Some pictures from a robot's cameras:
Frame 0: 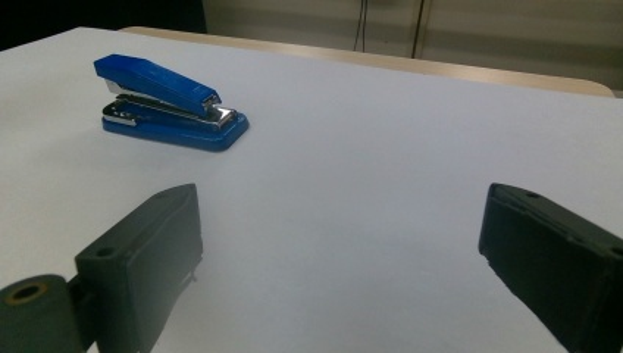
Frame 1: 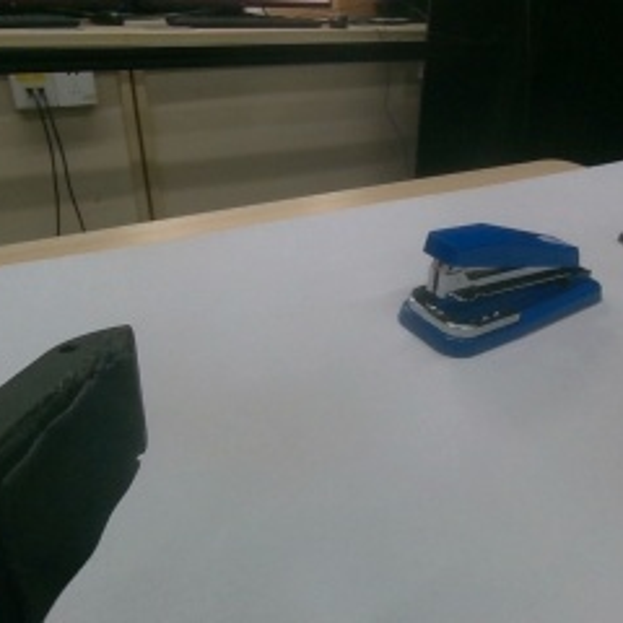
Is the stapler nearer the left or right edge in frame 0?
left
